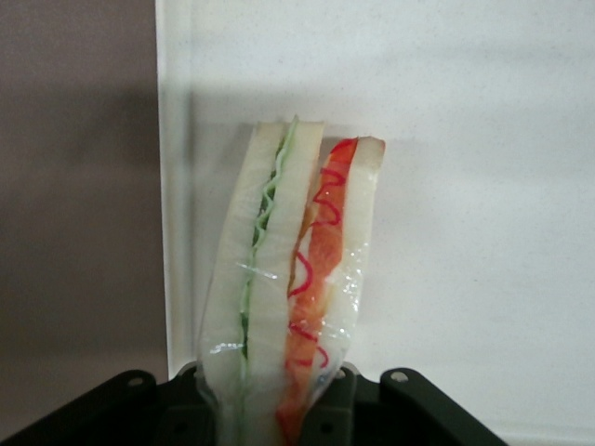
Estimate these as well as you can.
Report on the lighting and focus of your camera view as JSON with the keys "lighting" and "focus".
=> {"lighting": "dim and soft, with faint shadows", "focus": "slightly soft"}
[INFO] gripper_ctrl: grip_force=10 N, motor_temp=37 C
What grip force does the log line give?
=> The log line gives a grip force of 10 N.
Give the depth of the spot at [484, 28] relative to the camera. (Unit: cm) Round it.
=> 15 centimeters or so.
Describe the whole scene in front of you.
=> A sandwich in clear plastic wrapping is held upright between black gripper fingers at the bottom of the view. It has pale bread with a green layer on one side and a red-orange filling on the other. Behind it is a white surface with a raised edge, and a plain brownish-grey area lies to the left.
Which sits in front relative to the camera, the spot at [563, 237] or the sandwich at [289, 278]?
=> The sandwich at [289, 278] is in front.
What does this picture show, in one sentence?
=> It shows a plastic-wrapped sandwich between your black gripper fingers, over a white surface with a raised edge.
